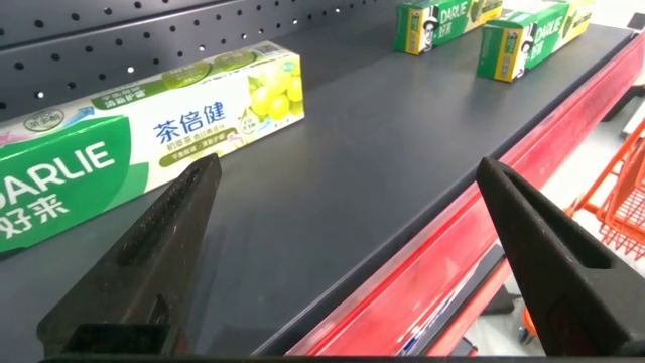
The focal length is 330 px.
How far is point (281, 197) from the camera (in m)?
0.202
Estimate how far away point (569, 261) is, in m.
0.079
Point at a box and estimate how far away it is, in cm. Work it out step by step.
Location: (95, 150)
Edge pixels: (127, 85), (159, 184)
Size in pixels = sqrt((159 - 127)^2 + (184 - 85)^2) = 104 px
Physical size: about 6.1 cm
Distance = focal length * physical size / size in pixels = 330 * 6.1 / 104 = 19.4 cm
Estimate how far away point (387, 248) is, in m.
0.173
